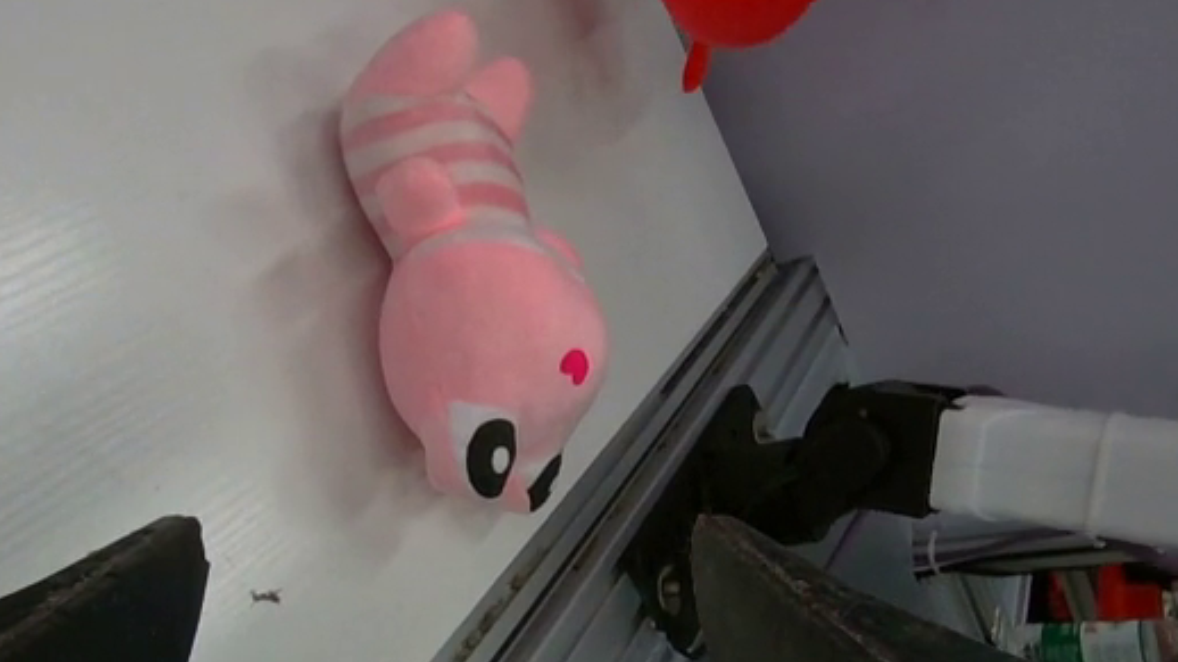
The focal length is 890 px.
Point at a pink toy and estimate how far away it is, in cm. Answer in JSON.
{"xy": [492, 331], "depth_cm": 31.9}
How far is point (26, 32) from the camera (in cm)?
29.2
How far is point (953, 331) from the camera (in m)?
0.71
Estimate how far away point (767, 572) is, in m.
0.11
